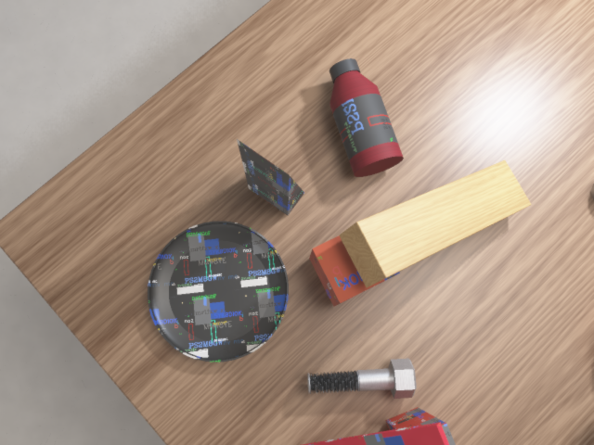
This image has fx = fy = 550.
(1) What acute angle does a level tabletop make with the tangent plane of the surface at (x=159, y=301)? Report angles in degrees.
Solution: 23
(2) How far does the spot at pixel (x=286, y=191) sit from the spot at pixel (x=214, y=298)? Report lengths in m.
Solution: 0.143
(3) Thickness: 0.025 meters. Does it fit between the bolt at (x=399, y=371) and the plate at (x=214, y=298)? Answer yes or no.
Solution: Yes
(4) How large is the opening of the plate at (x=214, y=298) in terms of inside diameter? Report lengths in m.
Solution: 0.133
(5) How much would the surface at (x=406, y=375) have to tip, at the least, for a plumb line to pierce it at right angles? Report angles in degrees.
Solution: 1
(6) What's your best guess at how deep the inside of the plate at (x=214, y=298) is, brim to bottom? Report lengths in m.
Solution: 0.009
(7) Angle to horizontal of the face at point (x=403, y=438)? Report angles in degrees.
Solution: 49
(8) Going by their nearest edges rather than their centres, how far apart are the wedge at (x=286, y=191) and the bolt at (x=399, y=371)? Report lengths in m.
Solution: 0.156
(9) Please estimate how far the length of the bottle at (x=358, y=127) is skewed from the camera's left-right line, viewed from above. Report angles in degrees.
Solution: 72
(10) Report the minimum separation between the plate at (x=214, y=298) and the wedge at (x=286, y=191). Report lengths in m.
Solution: 0.033
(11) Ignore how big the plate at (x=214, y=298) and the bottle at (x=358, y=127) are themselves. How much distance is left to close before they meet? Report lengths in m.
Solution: 0.107
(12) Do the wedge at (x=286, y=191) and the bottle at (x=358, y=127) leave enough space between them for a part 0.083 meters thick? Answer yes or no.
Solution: No
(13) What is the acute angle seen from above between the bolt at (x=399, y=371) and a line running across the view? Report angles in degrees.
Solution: 3
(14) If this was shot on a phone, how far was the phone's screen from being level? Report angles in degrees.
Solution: 11
